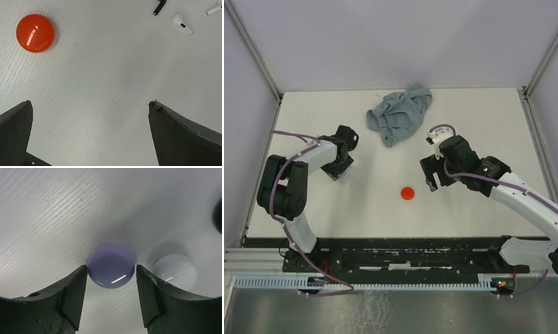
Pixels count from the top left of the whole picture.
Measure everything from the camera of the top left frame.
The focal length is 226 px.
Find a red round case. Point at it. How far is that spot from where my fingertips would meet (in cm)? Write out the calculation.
Where the fingertips would meet: pixel (90, 105), depth ~ 14.9 cm
Red round case: pixel (35, 33), depth ~ 28.2 cm
Forward = object depth - fingertip depth = 28.2 - 14.9 = 13.3 cm
Right of the fingertips ~ -7.0 cm
Down from the fingertips ~ -7.6 cm
Distance = sqrt(forward**2 + right**2 + down**2) = sqrt(13.3**2 + (-7.0)**2 + (-7.6)**2) = 16.8 cm
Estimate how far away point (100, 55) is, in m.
0.30
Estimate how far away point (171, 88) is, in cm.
30.9
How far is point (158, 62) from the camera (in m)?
0.30
